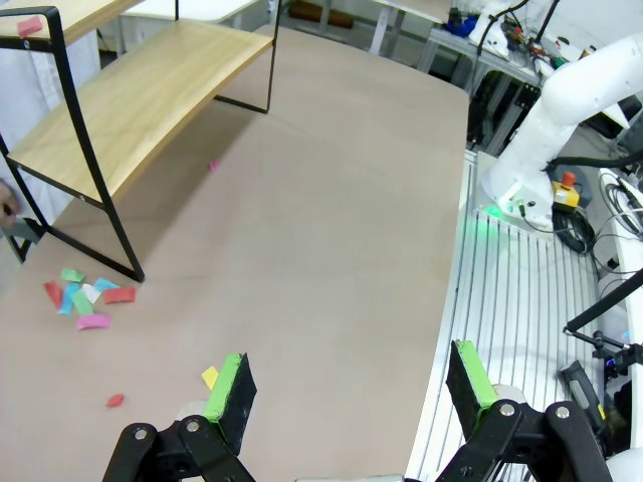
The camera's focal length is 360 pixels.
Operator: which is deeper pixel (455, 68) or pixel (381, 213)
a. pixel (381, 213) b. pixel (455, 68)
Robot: b. pixel (455, 68)
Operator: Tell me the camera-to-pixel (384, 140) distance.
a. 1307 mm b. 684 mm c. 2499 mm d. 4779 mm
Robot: b. 684 mm
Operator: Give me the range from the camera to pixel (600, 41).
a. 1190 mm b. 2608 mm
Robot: b. 2608 mm
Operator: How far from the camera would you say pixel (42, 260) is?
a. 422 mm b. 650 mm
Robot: a. 422 mm
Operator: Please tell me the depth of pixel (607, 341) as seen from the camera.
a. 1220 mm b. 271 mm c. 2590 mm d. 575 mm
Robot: d. 575 mm
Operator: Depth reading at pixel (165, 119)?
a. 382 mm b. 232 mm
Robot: a. 382 mm
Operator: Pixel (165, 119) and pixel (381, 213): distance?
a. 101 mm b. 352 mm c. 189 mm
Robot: b. 352 mm
